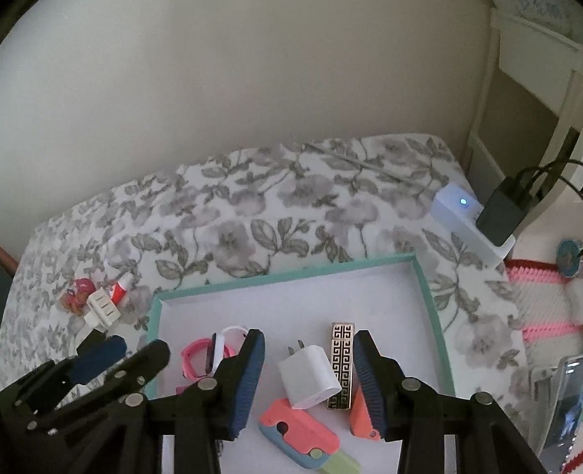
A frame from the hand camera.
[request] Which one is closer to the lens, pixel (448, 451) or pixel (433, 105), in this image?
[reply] pixel (448, 451)
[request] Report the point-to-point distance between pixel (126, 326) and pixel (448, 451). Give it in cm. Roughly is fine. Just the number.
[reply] 40
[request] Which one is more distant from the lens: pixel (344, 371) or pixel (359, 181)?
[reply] pixel (359, 181)
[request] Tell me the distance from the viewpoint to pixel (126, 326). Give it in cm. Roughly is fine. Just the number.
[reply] 28
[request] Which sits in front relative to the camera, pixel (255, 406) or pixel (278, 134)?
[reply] pixel (255, 406)
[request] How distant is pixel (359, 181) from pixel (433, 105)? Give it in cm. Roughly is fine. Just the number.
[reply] 25
